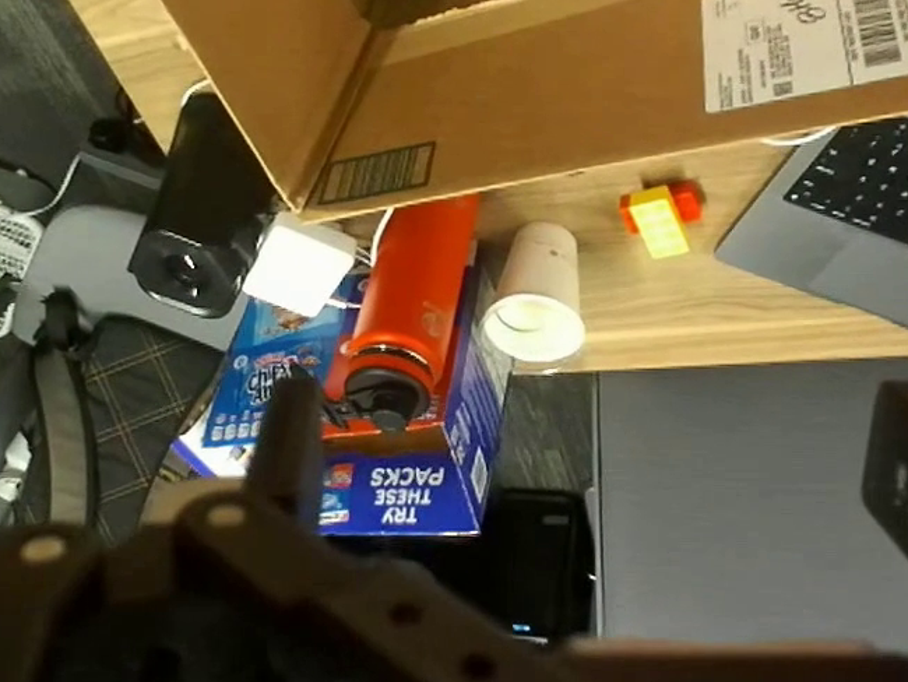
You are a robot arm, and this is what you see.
In camera coordinates, the white cup has a depth of 89 cm.
The longest measurement of the white cup is around 13 cm.
The breadth of the white cup is about 7 cm.
In this image, the depth of the box located at (440, 14) is roughly 70 cm.
The distance of the box located at (440, 14) from the white cup located at (534, 329) is about 31 cm.
